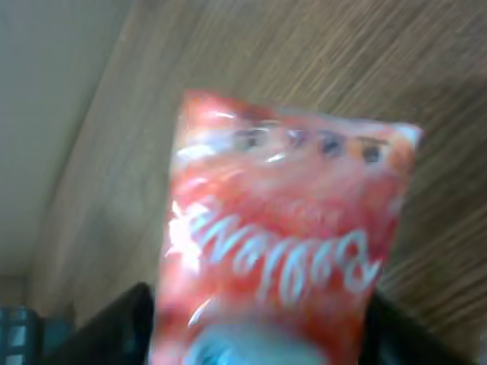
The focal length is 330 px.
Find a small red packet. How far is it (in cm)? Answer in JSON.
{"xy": [289, 177], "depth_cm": 7.6}
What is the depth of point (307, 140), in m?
0.078
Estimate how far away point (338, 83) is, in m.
0.141
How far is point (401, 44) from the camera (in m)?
0.121
